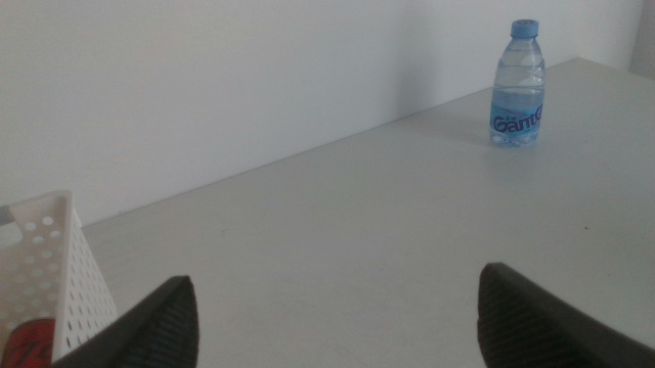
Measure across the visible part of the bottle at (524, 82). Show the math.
Actual span ≈ 6.2 cm
Edge pixels: (495, 80), (544, 85)
Apparent span = √((544 - 495)² + (85 - 80)²) = 49 px
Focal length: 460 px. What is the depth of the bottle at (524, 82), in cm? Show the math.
Depth = focal length × actual span / apparent span = 460 × 6.2 / 49 = 58.2 cm
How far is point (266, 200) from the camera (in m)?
0.62
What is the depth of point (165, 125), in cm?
60.4
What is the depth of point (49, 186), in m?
0.58
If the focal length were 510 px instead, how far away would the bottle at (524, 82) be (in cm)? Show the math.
Depth = focal length × actual span / apparent span = 510 × 6.2 / 49 = 64.5 cm
